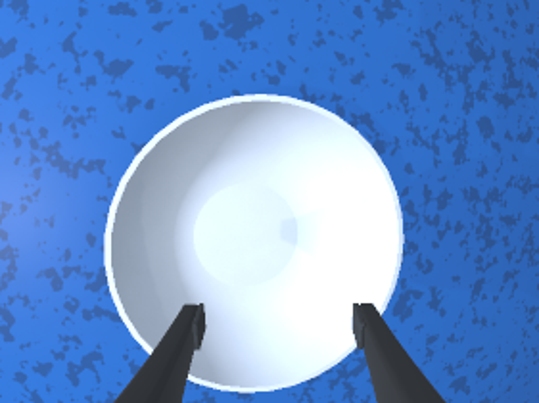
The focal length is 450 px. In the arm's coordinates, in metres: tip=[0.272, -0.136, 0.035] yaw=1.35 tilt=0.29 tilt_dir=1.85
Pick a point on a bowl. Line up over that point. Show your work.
Bowl: at (256, 238)
Where the gripper would land: (230, 249)
Gap right in the image ≈ 0.015 m
Gap up in the image ≈ 0.006 m
Image right, in the arm's axes = (cos(yaw), sin(yaw)) = (cos(1.35), sin(1.35)) = (0.219, 0.976)
Image up, in the arm's axes = (-sin(yaw), cos(yaw)) = (-0.976, 0.219)
Move = gap right * image right + gap up * image up = 0.015 * (0.219, 0.976) + 0.006 * (-0.976, 0.219) = (-0.003, 0.016) m
New position = tip + move = (0.272, -0.136) + (-0.003, 0.016) = (0.269, -0.120) m
Length of the move = sqrt((-0.003)^2 + 0.016^2) = 0.016 m
Lined up before moving (within 0.02 m)? 0.016 < 0.02, so yes
